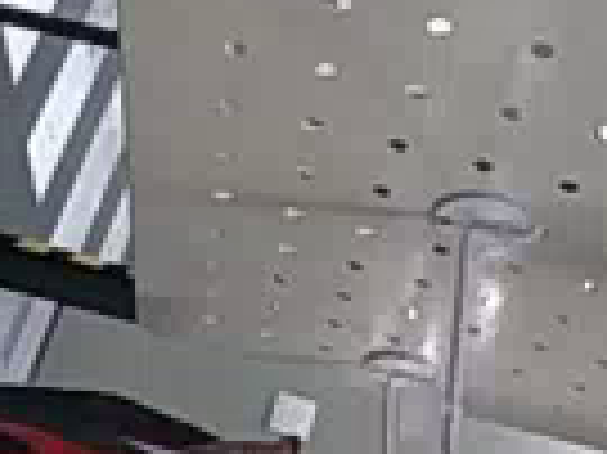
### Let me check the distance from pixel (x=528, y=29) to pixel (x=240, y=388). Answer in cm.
Looks like 283.4 cm.

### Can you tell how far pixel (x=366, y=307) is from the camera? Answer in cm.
43.9 cm.

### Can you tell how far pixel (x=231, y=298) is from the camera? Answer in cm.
Looks like 46.2 cm.

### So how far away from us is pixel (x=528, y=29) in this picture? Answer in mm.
282 mm.

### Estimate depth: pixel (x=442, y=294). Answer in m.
Estimated at 0.414 m.

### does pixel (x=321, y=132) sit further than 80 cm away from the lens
No

